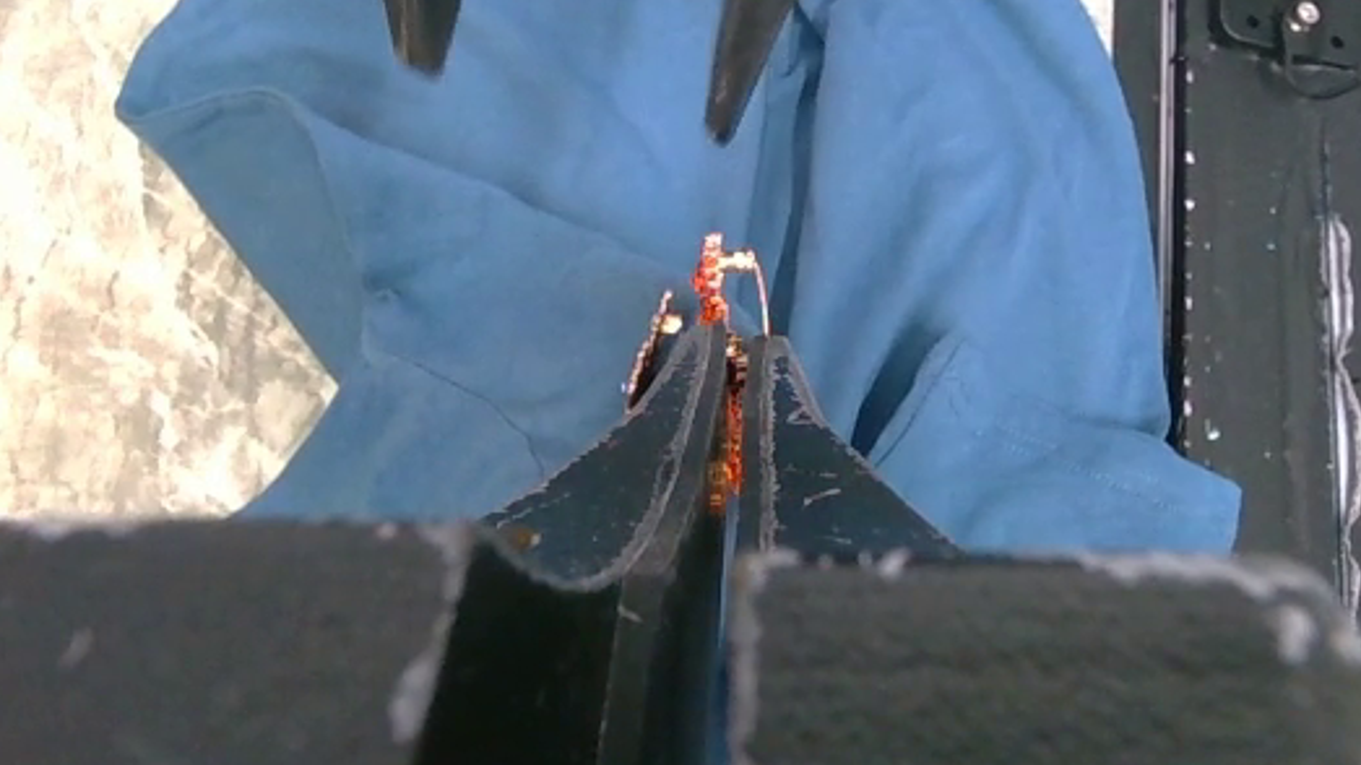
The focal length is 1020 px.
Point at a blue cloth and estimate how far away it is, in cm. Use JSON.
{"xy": [472, 232], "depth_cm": 34.7}
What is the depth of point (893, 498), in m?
0.088
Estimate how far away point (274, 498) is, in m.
0.309
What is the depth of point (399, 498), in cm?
31.5
